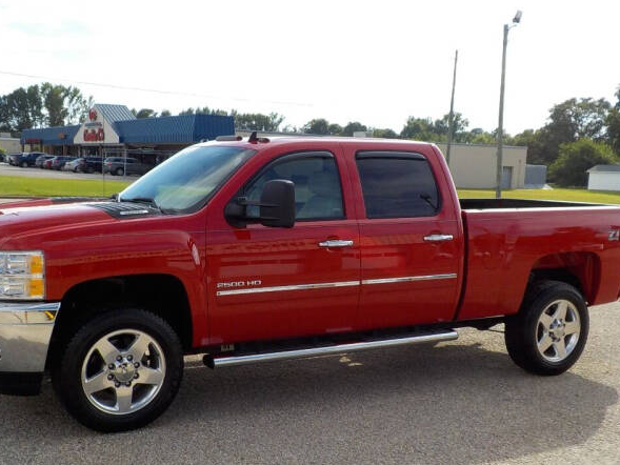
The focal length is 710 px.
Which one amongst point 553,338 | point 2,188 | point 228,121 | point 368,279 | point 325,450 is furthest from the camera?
point 228,121

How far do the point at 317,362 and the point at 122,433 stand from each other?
7.91 ft

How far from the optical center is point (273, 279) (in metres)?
5.01

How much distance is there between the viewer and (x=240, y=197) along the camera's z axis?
5018 mm

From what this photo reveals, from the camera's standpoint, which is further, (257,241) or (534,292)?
(534,292)

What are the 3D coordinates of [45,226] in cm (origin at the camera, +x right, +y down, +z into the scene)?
(-168, -4, 445)

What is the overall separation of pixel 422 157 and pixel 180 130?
5207cm

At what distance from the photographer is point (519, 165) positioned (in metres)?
71.6

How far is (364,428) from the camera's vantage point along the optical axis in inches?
193

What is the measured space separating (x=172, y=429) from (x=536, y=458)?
2.35 m

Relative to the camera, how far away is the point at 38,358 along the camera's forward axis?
170 inches

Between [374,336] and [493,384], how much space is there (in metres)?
1.23

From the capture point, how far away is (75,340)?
4392 mm

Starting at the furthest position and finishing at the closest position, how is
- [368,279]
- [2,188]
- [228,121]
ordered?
[228,121] → [2,188] → [368,279]

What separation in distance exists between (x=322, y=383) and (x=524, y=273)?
1954mm

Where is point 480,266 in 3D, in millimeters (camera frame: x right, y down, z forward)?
(1391, 282, 5918)

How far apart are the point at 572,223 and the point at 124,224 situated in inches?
154

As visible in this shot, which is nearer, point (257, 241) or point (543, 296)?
point (257, 241)

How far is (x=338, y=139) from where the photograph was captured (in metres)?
5.63

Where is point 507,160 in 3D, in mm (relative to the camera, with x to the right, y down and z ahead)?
(19083, -6945, 70445)

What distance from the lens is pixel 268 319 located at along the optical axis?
16.6ft

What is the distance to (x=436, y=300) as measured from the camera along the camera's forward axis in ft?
18.9

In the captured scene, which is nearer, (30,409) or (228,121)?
(30,409)
